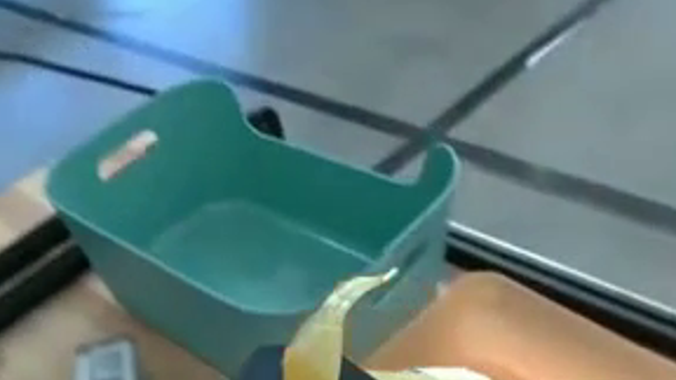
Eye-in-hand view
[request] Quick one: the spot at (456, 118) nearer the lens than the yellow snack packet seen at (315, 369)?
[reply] no
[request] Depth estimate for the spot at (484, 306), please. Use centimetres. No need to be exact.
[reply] 50 cm
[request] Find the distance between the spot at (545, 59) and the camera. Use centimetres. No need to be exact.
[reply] 256 cm
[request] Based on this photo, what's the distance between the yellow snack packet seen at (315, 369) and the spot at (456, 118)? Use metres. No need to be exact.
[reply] 2.30 m
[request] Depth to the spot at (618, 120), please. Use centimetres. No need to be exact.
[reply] 224 cm
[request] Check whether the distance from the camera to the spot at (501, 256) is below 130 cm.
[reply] yes
